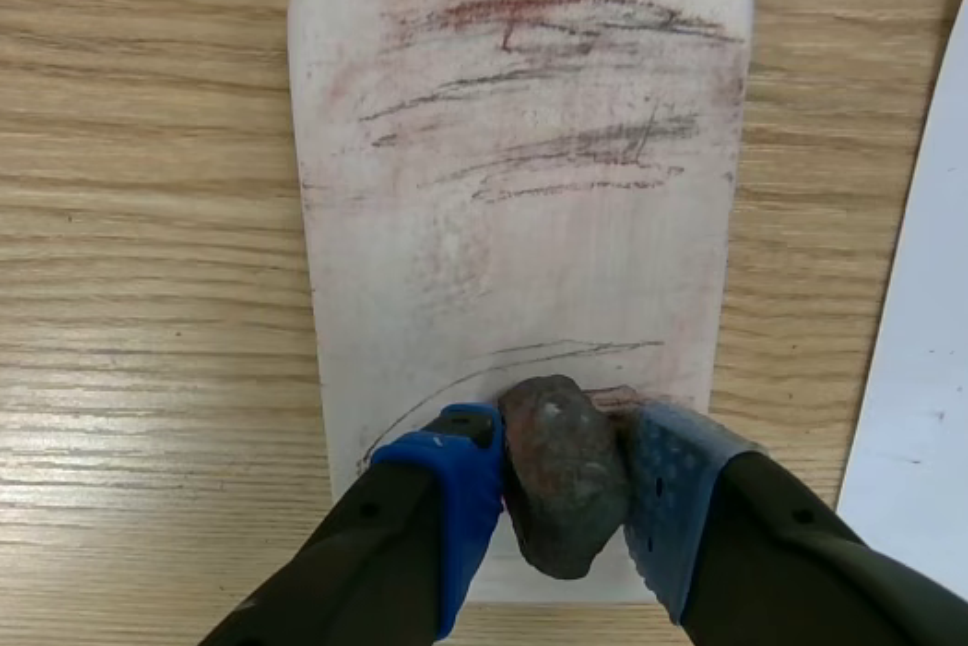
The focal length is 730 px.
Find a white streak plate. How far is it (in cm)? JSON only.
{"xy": [456, 253], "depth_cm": 9.9}
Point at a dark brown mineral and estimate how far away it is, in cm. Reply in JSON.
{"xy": [563, 473], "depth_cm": 11.2}
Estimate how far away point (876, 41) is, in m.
0.099
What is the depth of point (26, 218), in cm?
11.5
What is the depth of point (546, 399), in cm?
10.9
